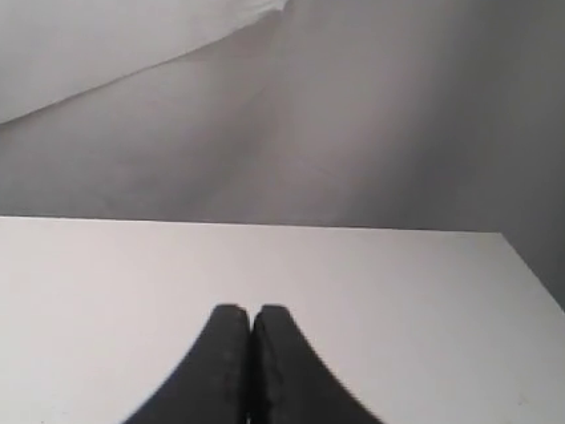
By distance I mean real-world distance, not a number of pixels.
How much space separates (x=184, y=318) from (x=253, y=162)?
1.390 ft

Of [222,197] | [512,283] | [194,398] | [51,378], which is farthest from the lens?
[222,197]

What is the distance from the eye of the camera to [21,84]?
869 mm

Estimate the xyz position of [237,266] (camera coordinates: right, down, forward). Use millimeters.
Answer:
(-44, 53, 636)

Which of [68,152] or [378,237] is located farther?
[68,152]

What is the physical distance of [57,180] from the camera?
937 millimetres

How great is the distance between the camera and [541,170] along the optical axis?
0.94m

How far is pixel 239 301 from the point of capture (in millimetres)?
579

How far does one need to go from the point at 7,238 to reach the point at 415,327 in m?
0.41

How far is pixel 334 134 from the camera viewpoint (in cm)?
91.5

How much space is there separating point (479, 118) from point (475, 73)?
6.3cm

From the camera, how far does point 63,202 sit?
3.130ft

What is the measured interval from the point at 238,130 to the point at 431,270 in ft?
1.22

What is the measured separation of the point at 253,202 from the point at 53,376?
0.53 m

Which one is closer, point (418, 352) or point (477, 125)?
point (418, 352)

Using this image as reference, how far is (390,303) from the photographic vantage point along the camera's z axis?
1.956 ft

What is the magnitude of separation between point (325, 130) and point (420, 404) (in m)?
0.51

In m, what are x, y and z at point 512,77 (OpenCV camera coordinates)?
(0.299, -0.176, 0.879)

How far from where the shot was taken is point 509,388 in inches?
19.65

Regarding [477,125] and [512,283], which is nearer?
[512,283]

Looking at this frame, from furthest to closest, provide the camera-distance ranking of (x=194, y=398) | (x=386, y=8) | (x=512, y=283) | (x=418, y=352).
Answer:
(x=386, y=8)
(x=512, y=283)
(x=418, y=352)
(x=194, y=398)

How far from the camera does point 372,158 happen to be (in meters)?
0.93

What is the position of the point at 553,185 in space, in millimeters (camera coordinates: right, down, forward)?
(377, -37, 947)
